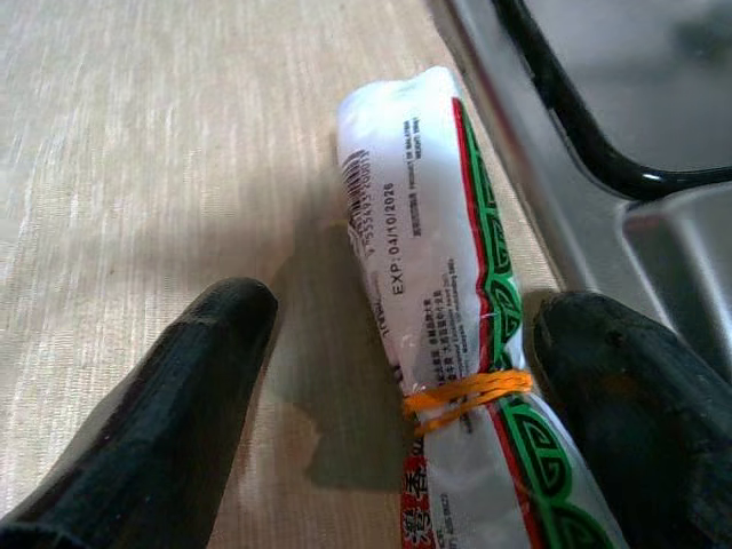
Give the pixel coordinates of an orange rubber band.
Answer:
[494,384]

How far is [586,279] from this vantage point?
0.103 m

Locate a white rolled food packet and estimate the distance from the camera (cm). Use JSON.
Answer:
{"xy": [442, 309], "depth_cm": 8.4}

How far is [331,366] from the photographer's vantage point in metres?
0.105

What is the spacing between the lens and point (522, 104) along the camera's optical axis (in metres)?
0.127

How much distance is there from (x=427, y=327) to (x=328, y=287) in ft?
0.122

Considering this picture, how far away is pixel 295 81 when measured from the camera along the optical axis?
151mm

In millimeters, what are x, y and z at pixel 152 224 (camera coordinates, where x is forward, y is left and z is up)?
(124, 58, 12)

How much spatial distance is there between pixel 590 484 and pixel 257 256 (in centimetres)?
8.7

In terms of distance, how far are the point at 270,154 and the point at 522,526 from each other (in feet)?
0.363

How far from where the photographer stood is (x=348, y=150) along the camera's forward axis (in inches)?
4.14

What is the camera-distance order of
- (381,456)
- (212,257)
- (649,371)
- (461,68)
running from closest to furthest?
(649,371)
(381,456)
(212,257)
(461,68)

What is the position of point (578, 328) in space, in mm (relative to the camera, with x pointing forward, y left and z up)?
(85, -39, -11)

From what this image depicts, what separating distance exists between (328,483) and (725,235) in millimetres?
102

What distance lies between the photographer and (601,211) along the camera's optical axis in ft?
0.363

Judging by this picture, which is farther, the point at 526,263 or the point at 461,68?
the point at 461,68

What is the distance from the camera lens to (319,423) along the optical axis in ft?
0.324

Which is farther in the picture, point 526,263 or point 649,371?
point 526,263

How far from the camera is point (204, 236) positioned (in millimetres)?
122
